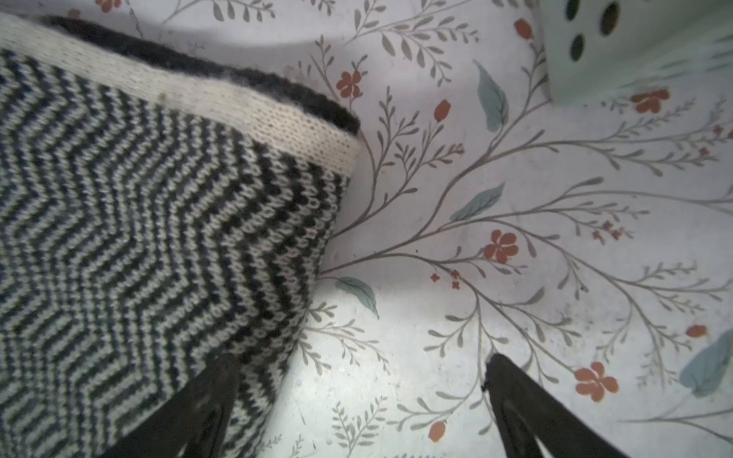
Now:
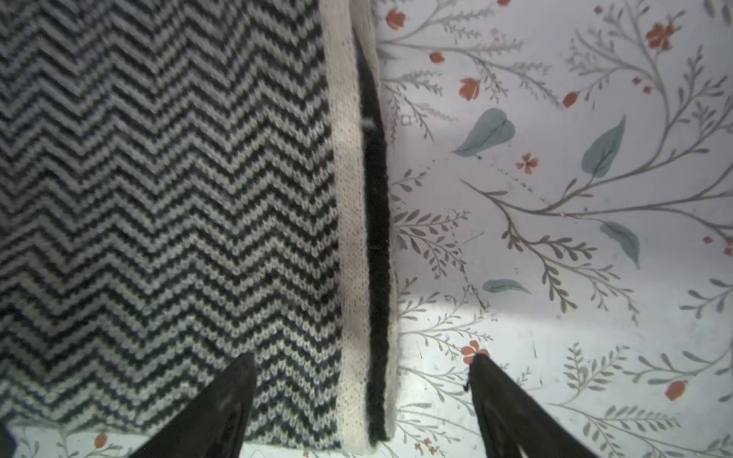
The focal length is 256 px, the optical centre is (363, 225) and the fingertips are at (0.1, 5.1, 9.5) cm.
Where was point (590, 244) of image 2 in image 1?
[330, 303]
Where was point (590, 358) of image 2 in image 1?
[353, 415]
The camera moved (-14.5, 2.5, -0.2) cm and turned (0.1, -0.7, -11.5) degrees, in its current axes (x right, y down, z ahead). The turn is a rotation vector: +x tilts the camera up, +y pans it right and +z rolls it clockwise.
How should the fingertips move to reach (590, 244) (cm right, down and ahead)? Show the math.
In image 1: (330, 303)
Lens distortion: small
With the camera's turn undone = (330, 303) rotated by (-0.1, 0.7, 11.5) degrees = (318, 296)
Shift in x = 318 - 590 = -272 px
Pixels from centre = 318 - 363 = -45 px
Depth = (focal length × move right - pixels from centre × move ahead) / shift = (256 × (-14.5) - (-45) × (-0.2)) / (-272) = (-3712 - 9) / (-272) = -3721 / (-272) = 13.7 cm
Right of the camera = (x - centre x) × depth / focal length = (590 - 363) × 13.7 / 256 = 12.1 cm
Down from the camera = (y - centre y) × depth / focal length = (244 - 225) × 13.7 / 256 = 1.0 cm
Offset = (right, down, depth) - fingertips = (12.1, 1.0, 13.7) - (0.1, 5.1, 9.5) = (12.0, -4.1, 4.2) cm
Between the fingers? no
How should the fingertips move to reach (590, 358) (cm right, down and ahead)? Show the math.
In image 1: (353, 415)
Lens distortion: small
With the camera's turn undone = (353, 415) rotated by (-0.1, 0.7, 11.5) degrees = (318, 410)
Shift in x = 318 - 590 = -272 px
Pixels from centre = 318 - 363 = -45 px
Depth = (focal length × move right - pixels from centre × move ahead) / shift = (256 × (-14.5) - (-45) × (-0.2)) / (-272) = (-3712 - 9) / (-272) = -3721 / (-272) = 13.7 cm
Right of the camera ≈ 12.1 cm
Down from the camera ≈ 6.7 cm
Offset = (right, down, depth) - fingertips = (12.1, 6.7, 13.7) - (0.1, 5.1, 9.5) = (12.0, 1.6, 4.2) cm
Between the fingers? no
